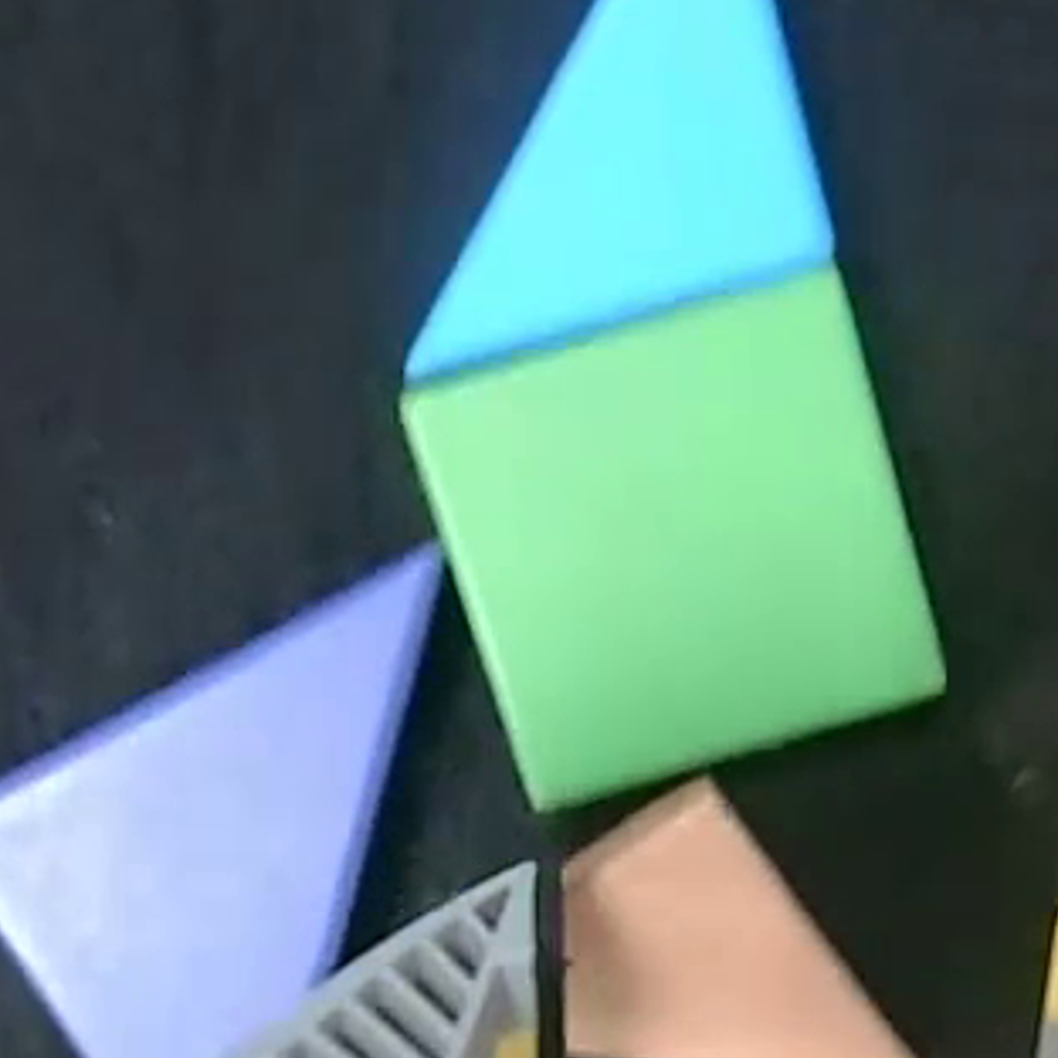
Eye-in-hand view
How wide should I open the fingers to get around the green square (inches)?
1.3 inches
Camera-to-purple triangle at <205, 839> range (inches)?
4.8 inches
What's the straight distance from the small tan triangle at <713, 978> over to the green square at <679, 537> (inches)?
1.4 inches
